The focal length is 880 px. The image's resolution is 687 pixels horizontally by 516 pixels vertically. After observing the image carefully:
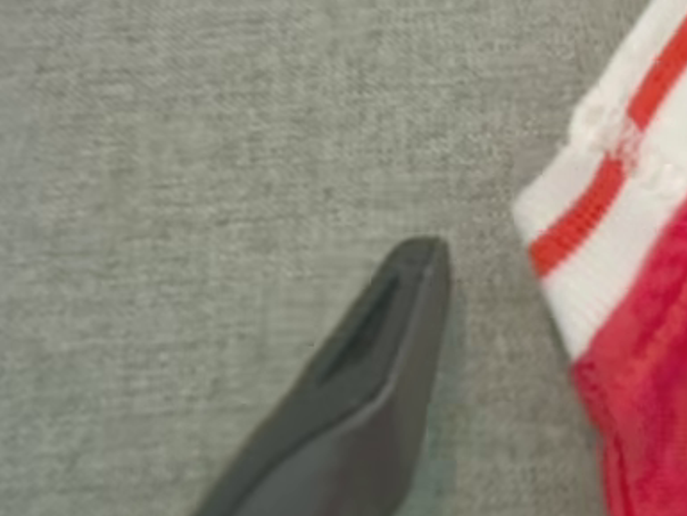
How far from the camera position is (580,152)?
101 mm

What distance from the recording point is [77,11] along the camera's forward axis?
0.477ft

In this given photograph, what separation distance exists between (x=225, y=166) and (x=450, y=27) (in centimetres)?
3.7

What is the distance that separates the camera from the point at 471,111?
0.397 feet

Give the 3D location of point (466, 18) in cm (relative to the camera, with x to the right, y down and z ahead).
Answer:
(1.8, -3.6, 12.8)

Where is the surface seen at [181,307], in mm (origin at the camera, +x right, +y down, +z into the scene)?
(-19, 6, 119)

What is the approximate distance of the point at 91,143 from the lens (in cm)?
13.3

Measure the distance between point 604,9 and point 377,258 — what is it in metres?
0.050

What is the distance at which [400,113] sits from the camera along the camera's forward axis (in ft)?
0.405

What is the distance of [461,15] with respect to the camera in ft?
0.422

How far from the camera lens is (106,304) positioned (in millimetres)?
122

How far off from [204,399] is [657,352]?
0.054 m

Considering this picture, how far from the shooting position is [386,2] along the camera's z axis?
133 mm

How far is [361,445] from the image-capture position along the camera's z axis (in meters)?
0.084

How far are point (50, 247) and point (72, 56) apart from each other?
32 millimetres

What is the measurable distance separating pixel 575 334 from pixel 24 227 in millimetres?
75

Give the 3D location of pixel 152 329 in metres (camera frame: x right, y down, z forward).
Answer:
(-0.022, 0.009, 0.119)
